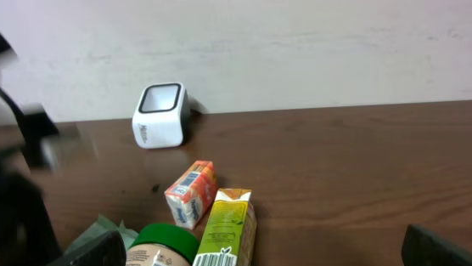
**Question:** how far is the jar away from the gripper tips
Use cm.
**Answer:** 15.8 centimetres.

